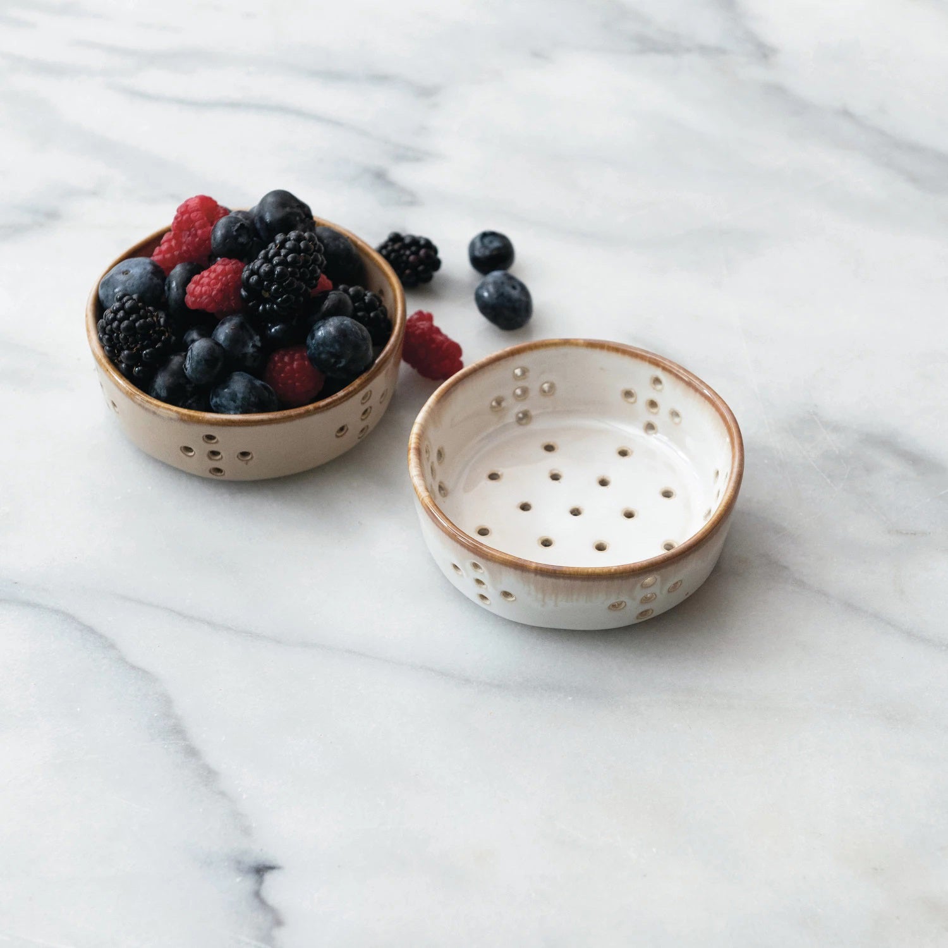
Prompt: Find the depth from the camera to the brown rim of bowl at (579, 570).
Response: Roughly 0.512 m

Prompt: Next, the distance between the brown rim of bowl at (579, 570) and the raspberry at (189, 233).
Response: Roughly 0.187 m

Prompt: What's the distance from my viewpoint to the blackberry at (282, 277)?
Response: Roughly 0.560 m

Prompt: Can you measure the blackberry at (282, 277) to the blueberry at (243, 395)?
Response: Roughly 0.040 m

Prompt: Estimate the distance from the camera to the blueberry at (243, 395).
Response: Roughly 0.563 m

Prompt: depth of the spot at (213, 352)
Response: Roughly 0.560 m

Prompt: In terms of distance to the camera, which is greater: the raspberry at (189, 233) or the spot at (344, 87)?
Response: The spot at (344, 87)

